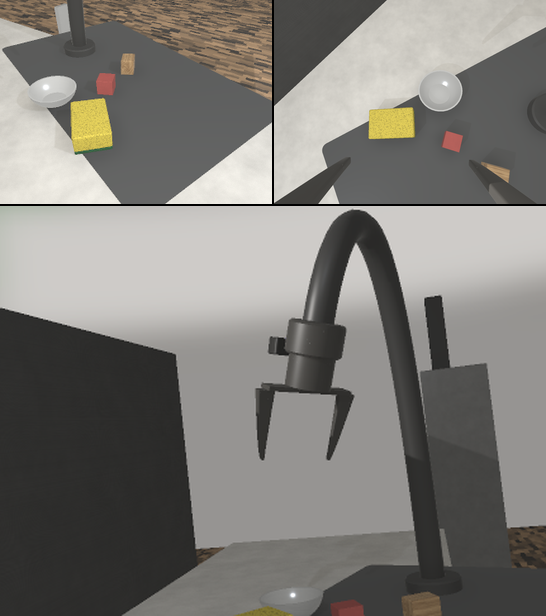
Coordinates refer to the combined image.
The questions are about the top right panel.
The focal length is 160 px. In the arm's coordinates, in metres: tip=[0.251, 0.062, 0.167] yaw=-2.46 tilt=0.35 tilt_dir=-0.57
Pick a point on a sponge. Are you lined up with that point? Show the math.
Sponge: pixel (391, 123)
Spot straight below the gripper: (421, 148)
Offset right in the picture ~ -0.062 m
Offset up in the picture ~ 0.052 m
Picture right, in the arm's axes = (cos(yaw), sin(yaw)) = (cos(-2.46), sin(-2.46)) = (-0.777, -0.630)
Picture up, in the arm's axes = (-sin(yaw), cos(yaw)) = (0.630, -0.777)
Move = offset right * picture right + offset up * picture up = -0.062 * (-0.777, -0.630) + 0.052 * (0.630, -0.777) = (0.081, -0.001) m
New position = tip + move = (0.251, 0.062) + (0.081, -0.001) = (0.332, 0.061) m
Length of the move = sqrt(0.081**2 + (-0.001)**2) = 0.081 m
Lined up (within 0.02 m)? 0.081 >= 0.02, so no
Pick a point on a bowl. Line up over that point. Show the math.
Bowl: pixel (440, 90)
Spot straight below the gripper: (421, 148)
Offset right in the picture ~ 0.044 m
Offset up in the picture ~ 0.135 m
Picture right, in the arm's axes = (cos(yaw), sin(yaw)) = (cos(-2.46), sin(-2.46)) = (-0.777, -0.630)
Picture up, in the arm's axes = (-sin(yaw), cos(yaw)) = (0.630, -0.777)
Move = offset right * picture right + offset up * picture up = 0.044 * (-0.777, -0.630) + 0.135 * (0.630, -0.777) = (0.051, -0.133) m
New position = tip + move = (0.251, 0.062) + (0.051, -0.133) = (0.302, -0.071) m
Length of the move = sqrt(0.051**2 + (-0.133)**2) = 0.142 m
Lined up to begin with (within 0.02 m)? 0.142 >= 0.02, so no
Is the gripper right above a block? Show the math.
Block: pixel (452, 141)
Spot straight below the gripper: (421, 148)
Offset right in the picture ~ 0.063 m
Offset up in the picture ~ 0.017 m
Picture right, in the arm's axes = (cos(yaw), sin(yaw)) = (cos(-2.46), sin(-2.46)) = (-0.777, -0.630)
Picture up, in the arm's axes = (-sin(yaw), cos(yaw)) = (0.630, -0.777)
Move = offset right * picture right + offset up * picture up = 0.063 * (-0.777, -0.630) + 0.017 * (0.630, -0.777) = (-0.038, -0.053) m
New position = tip + move = (0.251, 0.062) + (-0.038, -0.053) = (0.213, 0.009) m
Length of the move = sqrt((-0.038)**2 + (-0.053)**2) = 0.065 m
Lined up (within 0.02 m)? 0.065 >= 0.02, so no
